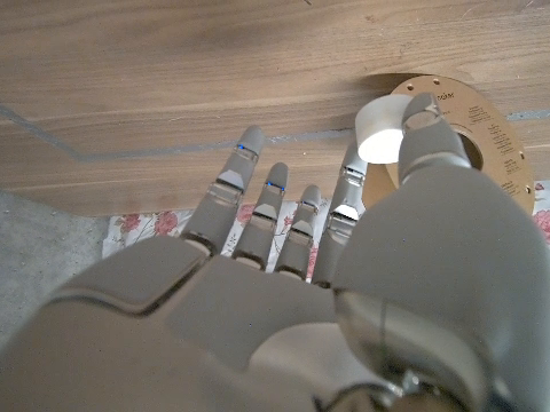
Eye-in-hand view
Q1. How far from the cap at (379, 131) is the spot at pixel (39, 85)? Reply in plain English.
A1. roughly 38.0 centimeters

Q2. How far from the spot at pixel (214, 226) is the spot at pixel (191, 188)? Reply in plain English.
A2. roughly 47.4 centimeters

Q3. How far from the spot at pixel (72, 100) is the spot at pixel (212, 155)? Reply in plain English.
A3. roughly 17.4 centimeters

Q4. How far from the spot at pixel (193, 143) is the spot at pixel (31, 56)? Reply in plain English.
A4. roughly 17.7 centimeters

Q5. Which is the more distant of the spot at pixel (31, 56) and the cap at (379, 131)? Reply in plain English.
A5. The spot at pixel (31, 56) lies farther out.

